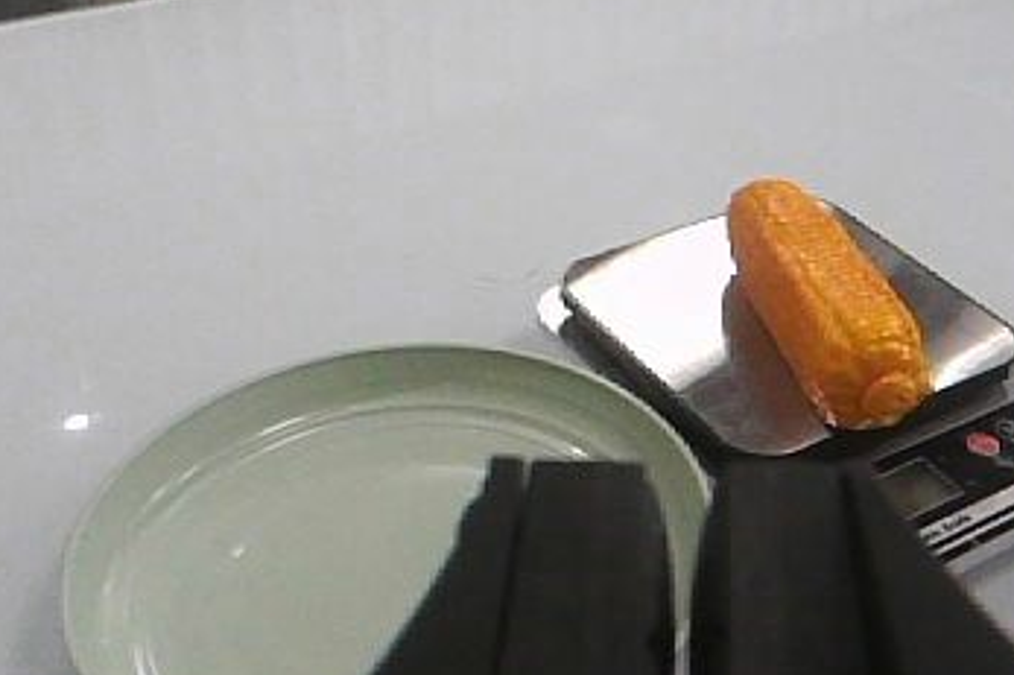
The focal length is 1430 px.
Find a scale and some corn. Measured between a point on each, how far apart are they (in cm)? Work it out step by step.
Scale: at (997, 445), depth ≈ 50.7 cm
Corn: at (848, 337), depth ≈ 47.2 cm
Difference in the image plane ≈ 7.0 cm
Depth difference = 50.7 - 47.2 = 3.5 cm
Distance = sqrt(difference in the image plane^2 + depth difference^2) = sqrt(7.0^2 + 3.5^2) = 7.8 cm
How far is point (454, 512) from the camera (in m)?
0.49
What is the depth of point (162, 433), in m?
0.48
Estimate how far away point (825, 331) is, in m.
0.48
